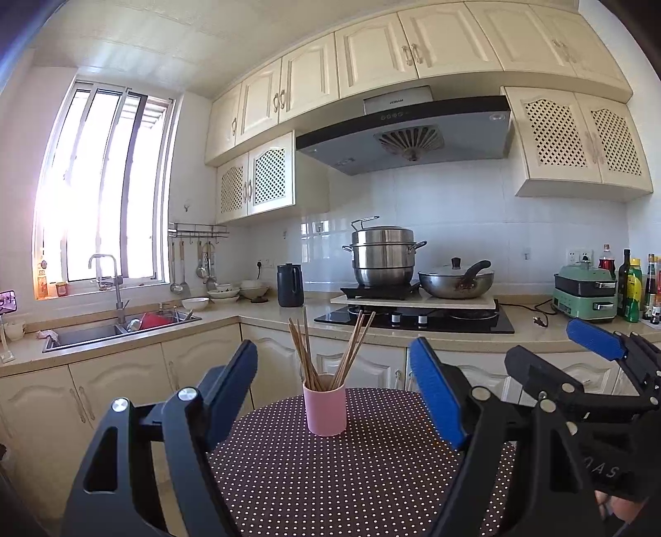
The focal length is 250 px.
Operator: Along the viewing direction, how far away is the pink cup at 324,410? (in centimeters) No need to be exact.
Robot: 42 centimeters.
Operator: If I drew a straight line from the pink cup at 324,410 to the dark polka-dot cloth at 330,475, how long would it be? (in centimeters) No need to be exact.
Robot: 13 centimeters.
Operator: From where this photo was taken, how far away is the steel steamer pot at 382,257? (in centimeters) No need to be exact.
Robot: 98 centimeters.
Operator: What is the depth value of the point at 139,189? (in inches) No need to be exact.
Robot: 47 inches.
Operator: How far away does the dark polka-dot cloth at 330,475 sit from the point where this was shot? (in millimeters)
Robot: 315 millimeters.
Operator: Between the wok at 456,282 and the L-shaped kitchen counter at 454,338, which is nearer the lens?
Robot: The L-shaped kitchen counter.
